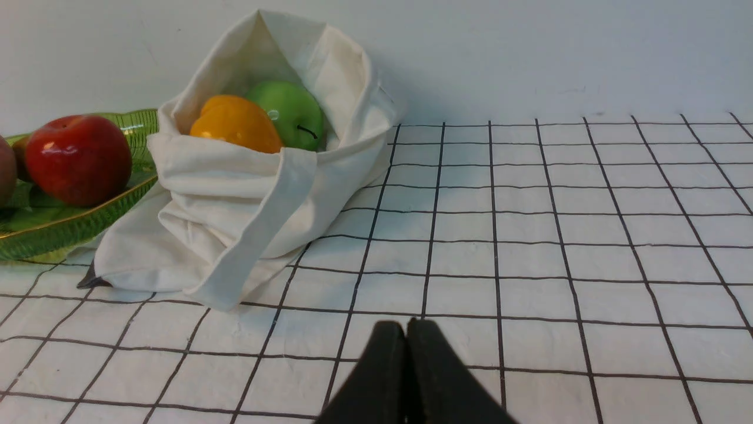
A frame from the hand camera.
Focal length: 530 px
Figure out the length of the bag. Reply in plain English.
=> Estimated 250 millimetres.
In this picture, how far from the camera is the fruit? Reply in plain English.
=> Roughly 395 millimetres from the viewpoint.
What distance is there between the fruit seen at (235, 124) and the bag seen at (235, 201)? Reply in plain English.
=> Estimated: 60 millimetres.
